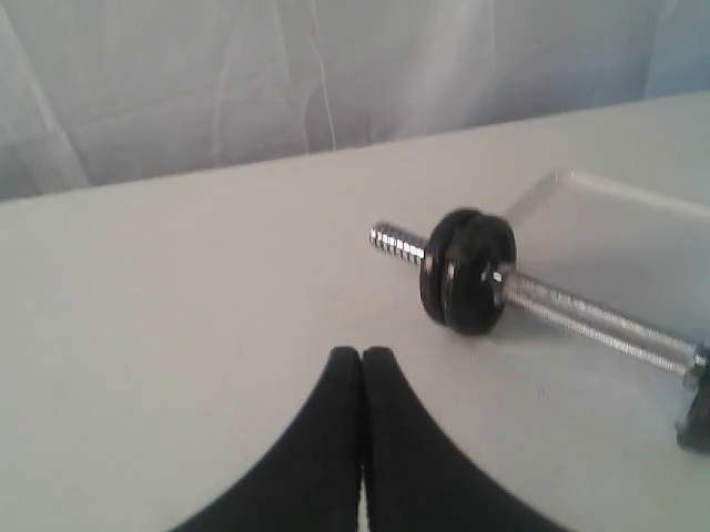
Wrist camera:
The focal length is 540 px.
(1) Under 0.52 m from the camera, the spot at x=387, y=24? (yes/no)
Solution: no
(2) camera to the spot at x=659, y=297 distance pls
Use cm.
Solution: 42.7
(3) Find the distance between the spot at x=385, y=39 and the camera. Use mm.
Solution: 669
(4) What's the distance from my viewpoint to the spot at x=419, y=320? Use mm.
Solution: 428
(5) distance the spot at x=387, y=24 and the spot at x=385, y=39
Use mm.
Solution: 17
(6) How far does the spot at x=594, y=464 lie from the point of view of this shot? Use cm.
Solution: 31.7
